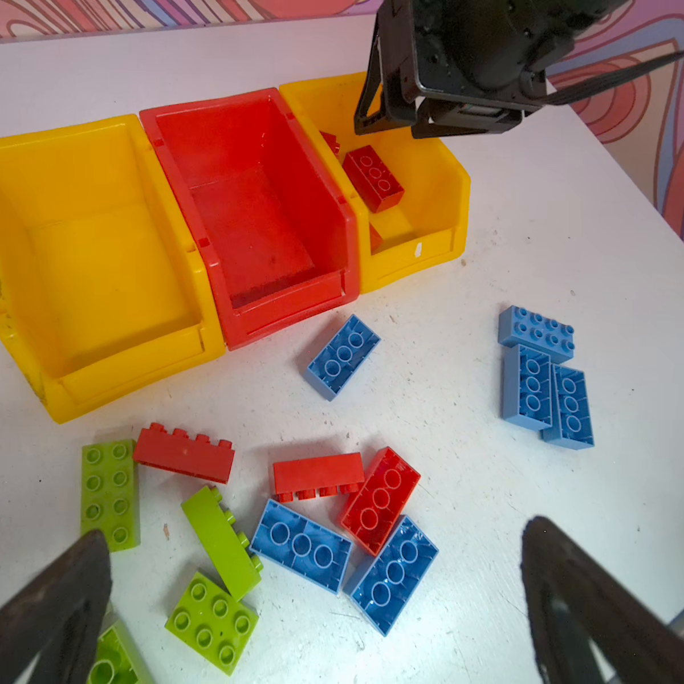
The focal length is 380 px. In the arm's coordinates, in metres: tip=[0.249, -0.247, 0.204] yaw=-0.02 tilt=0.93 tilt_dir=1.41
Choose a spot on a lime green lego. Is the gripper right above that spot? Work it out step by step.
Lime green lego: pixel (214, 623)
Going straight down, the gripper lands at: (240, 544)
Offset right in the image ≈ -0.013 m
Offset up in the image ≈ -0.040 m
Image right, in the arm's axes = (cos(yaw), sin(yaw)) = (cos(-0.02), sin(-0.02)) = (1.000, -0.020)
Image up, in the arm's axes = (-sin(yaw), cos(yaw)) = (0.020, 1.000)
Move = offset right · image right + offset up · image up = -0.013 · (1.000, -0.020) + (-0.040) · (0.020, 1.000) = (-0.014, -0.040) m
Goal = tip + move = (0.249, -0.247) + (-0.014, -0.040) = (0.235, -0.287) m
Length of the move = √((-0.014)² + (-0.040)²) = 0.042 m
Lined up (within 0.02 m)? 0.042 ≥ 0.02, so no
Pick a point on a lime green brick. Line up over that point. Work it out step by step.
Lime green brick: pixel (111, 492)
Going straight down, the gripper lands at: (240, 544)
Offset right in the image ≈ -0.085 m
Offset up in the image ≈ 0.028 m
Image right, in the arm's axes = (cos(yaw), sin(yaw)) = (cos(-0.02), sin(-0.02)) = (1.000, -0.020)
Image up, in the arm's axes = (-sin(yaw), cos(yaw)) = (0.020, 1.000)
Move = offset right · image right + offset up · image up = -0.085 · (1.000, -0.020) + 0.028 · (0.020, 1.000) = (-0.084, 0.030) m
Goal = tip + move = (0.249, -0.247) + (-0.084, 0.030) = (0.165, -0.217) m
Length of the move = √((-0.084)² + 0.030²) = 0.089 m
Lined up before the move (within 0.02 m)? 0.089 ≥ 0.02, so no
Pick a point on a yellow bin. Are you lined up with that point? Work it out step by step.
Yellow bin: pixel (104, 307)
Going straight down, the gripper lands at: (240, 544)
Offset right in the image ≈ -0.118 m
Offset up in the image ≈ 0.161 m
Image right, in the arm's axes = (cos(yaw), sin(yaw)) = (cos(-0.02), sin(-0.02)) = (1.000, -0.020)
Image up, in the arm's axes = (-sin(yaw), cos(yaw)) = (0.020, 1.000)
Move = offset right · image right + offset up · image up = -0.118 · (1.000, -0.020) + 0.161 · (0.020, 1.000) = (-0.115, 0.163) m
Goal = tip + move = (0.249, -0.247) + (-0.115, 0.163) = (0.134, -0.084) m
Length of the move = √((-0.115)² + 0.163²) = 0.199 m
Lined up (within 0.02 m)? 0.199 ≥ 0.02, so no
